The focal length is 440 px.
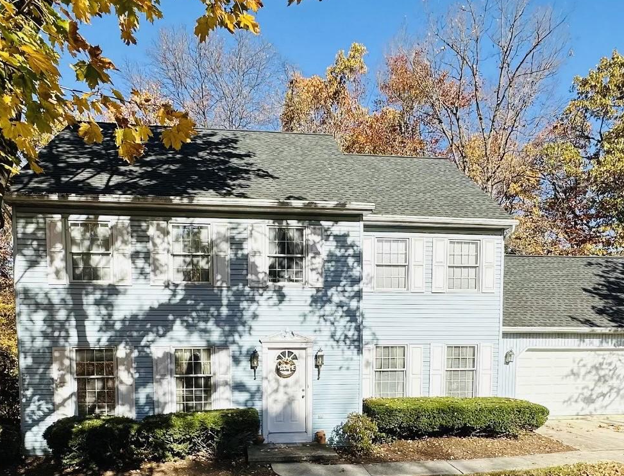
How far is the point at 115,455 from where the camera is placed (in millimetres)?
8239

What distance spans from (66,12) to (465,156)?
74.5 ft

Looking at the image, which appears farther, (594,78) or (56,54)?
(594,78)

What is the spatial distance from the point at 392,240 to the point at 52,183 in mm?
8251

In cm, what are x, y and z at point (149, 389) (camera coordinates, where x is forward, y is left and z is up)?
(937, 373, -347)

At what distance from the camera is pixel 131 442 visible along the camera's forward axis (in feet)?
27.5

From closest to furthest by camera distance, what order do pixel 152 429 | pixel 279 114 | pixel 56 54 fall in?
pixel 56 54, pixel 152 429, pixel 279 114

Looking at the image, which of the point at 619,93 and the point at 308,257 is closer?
the point at 308,257

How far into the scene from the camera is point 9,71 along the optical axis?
3.41 meters

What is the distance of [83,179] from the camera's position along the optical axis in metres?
9.91

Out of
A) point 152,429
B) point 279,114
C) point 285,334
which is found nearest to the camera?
point 152,429

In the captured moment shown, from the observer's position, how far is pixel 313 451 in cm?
940

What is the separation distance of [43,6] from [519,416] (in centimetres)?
1216

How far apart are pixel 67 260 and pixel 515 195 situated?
69.8 ft

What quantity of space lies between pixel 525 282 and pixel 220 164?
34.7 feet

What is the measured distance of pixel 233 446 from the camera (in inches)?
356

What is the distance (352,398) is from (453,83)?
1859cm

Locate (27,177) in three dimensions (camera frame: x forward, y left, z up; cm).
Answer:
(977, 641, 129)

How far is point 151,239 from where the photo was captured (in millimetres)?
9782

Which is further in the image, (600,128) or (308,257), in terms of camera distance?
(600,128)

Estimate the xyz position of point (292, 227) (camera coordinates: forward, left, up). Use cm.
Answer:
(1061, 52, 15)

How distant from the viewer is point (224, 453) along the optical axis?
353 inches

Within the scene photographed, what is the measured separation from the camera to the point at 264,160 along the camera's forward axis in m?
12.4
